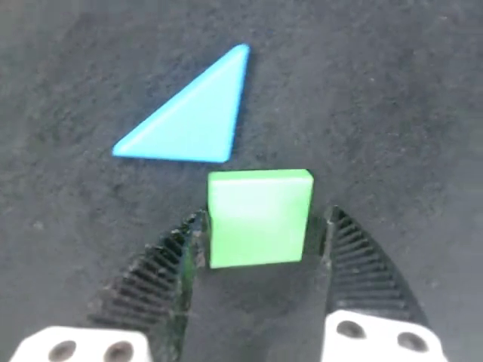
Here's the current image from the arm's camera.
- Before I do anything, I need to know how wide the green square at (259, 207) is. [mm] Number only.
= 35
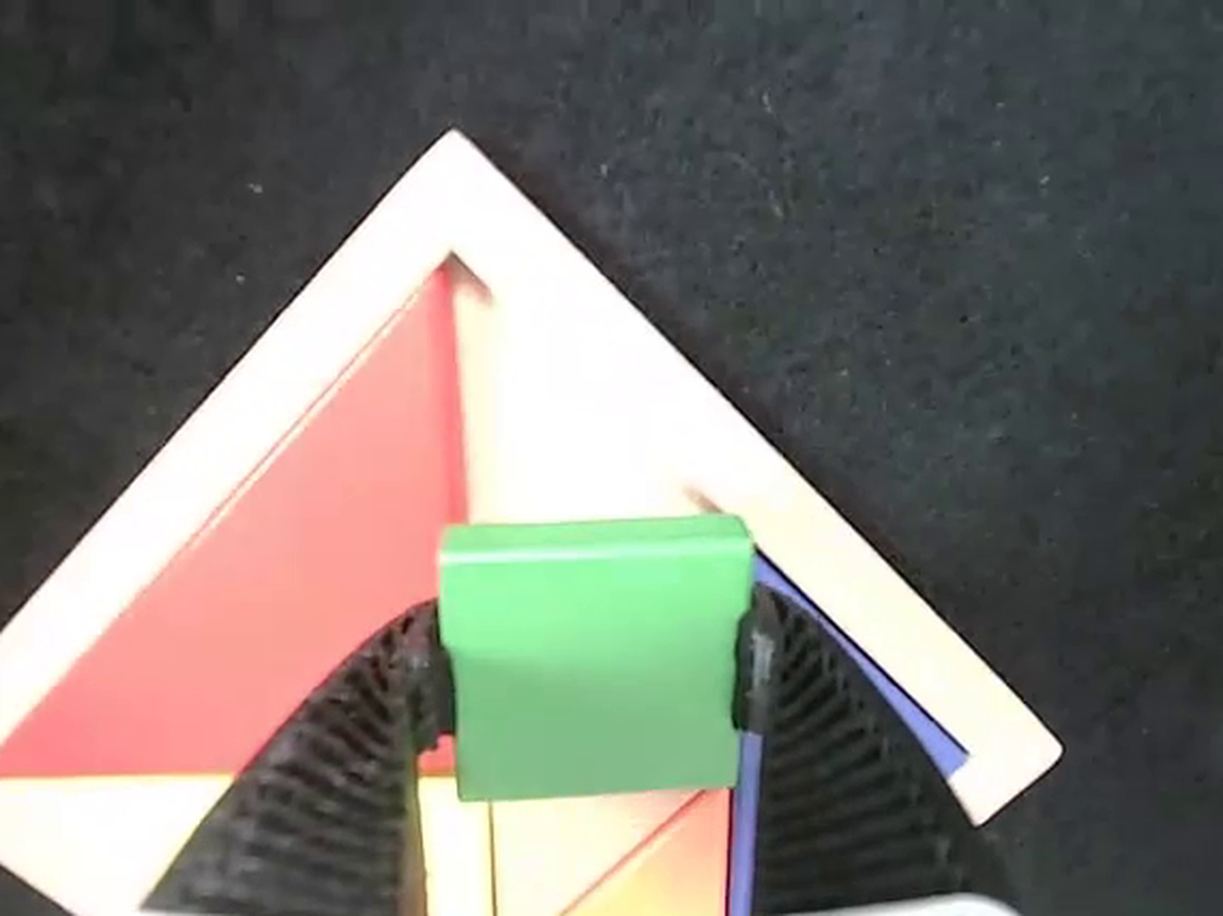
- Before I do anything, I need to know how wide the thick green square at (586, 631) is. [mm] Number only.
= 36
